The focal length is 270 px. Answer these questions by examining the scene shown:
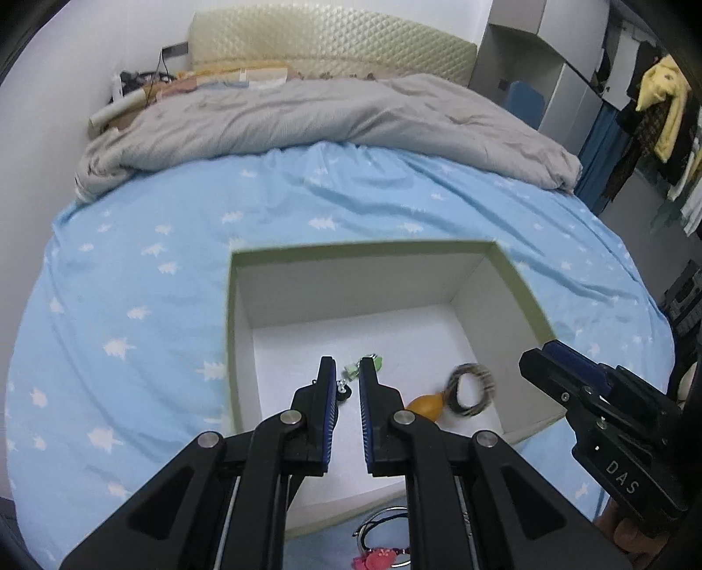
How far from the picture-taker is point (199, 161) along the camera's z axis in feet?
1.46

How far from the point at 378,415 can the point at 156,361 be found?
248mm

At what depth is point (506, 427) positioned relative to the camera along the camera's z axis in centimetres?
22.3

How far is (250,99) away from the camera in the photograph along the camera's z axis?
2.191 feet

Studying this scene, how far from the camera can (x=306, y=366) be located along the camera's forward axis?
0.809 feet

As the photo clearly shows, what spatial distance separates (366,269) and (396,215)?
0.696ft

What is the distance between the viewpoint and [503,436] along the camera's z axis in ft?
0.71

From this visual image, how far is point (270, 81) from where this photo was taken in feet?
2.91

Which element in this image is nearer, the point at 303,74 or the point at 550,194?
the point at 550,194

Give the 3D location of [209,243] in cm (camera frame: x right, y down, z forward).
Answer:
(-18.0, -6.9, 32.3)

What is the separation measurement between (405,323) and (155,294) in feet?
0.97

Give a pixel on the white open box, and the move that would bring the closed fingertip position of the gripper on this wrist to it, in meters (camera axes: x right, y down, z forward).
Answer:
(351, 285), offset (0.006, -0.043, 0.109)

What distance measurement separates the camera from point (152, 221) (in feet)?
1.11

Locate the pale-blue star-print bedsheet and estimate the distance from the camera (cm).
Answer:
(132, 307), 24.9 cm

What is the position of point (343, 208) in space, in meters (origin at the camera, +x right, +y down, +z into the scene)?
(-0.002, -0.131, 0.397)

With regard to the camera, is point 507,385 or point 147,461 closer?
point 147,461

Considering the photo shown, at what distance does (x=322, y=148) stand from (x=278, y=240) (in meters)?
0.28

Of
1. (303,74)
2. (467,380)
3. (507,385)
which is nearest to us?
(507,385)

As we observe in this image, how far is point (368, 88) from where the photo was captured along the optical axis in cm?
82.4
